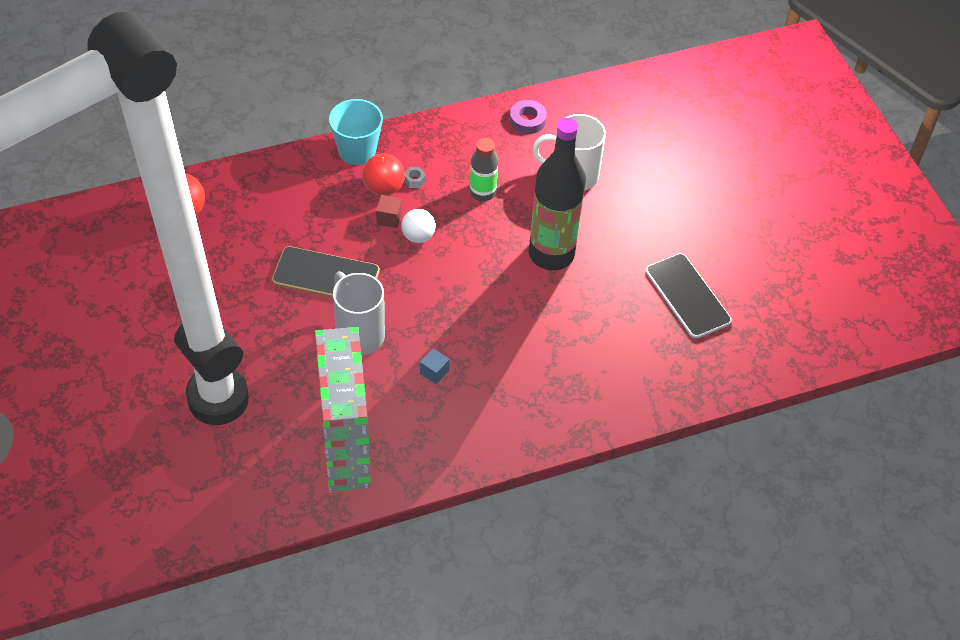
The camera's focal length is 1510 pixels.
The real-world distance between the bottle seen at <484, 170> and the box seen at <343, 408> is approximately 0.6 m.
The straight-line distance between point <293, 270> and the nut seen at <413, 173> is 0.3 m.
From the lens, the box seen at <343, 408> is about 2.0 m away.
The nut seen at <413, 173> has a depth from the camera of 2.5 m.
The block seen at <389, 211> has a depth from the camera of 2.5 m.
